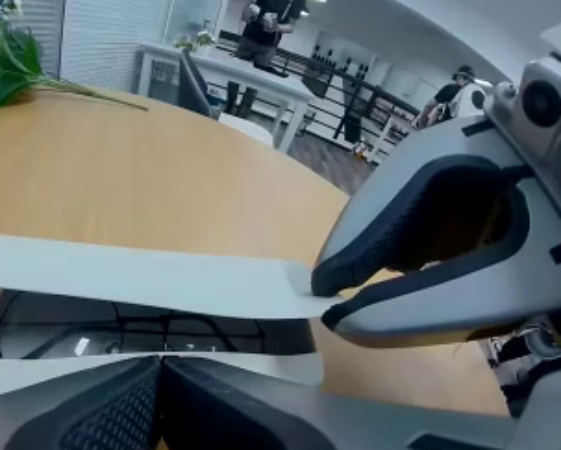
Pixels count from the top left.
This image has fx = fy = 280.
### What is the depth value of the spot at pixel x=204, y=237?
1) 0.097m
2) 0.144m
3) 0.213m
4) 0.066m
3)

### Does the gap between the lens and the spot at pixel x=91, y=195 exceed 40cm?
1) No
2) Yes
1)

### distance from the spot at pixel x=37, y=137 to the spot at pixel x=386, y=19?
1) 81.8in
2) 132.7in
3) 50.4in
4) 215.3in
4)

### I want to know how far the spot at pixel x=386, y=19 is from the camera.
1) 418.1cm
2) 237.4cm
1)

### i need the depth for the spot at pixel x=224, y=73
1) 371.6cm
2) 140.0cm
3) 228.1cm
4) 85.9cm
2)

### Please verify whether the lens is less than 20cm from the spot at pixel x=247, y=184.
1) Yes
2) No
2)

